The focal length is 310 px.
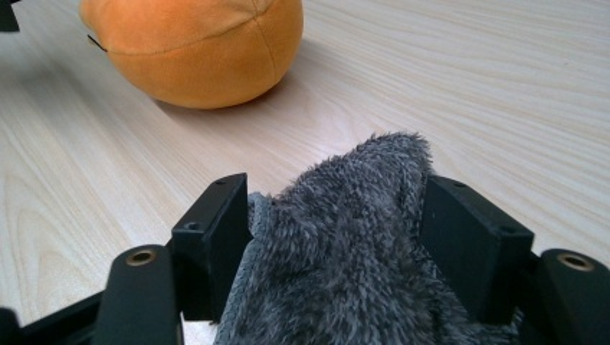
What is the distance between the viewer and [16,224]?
182mm

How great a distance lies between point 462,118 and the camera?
19.6 centimetres

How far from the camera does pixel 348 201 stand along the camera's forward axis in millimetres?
124

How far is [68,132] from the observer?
0.23 metres

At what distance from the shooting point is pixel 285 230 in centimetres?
12.3

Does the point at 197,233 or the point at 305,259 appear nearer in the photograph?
the point at 197,233

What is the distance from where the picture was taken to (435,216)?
3.66 inches

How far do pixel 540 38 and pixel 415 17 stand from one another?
0.10 metres

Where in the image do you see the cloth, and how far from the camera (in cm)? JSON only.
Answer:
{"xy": [346, 243], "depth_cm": 11.2}

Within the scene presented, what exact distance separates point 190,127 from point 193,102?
0.03 m

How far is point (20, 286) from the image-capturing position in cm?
15.6

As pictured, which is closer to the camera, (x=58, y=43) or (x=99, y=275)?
(x=99, y=275)

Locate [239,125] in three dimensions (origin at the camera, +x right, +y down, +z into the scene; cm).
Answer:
(-4.5, -3.2, 21.5)

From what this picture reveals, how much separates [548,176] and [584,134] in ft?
0.14

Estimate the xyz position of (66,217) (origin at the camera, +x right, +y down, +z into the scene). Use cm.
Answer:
(-13.9, 2.7, 18.1)

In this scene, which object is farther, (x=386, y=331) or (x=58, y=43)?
(x=58, y=43)

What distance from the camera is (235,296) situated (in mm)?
112

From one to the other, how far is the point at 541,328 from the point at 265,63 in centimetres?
17.3
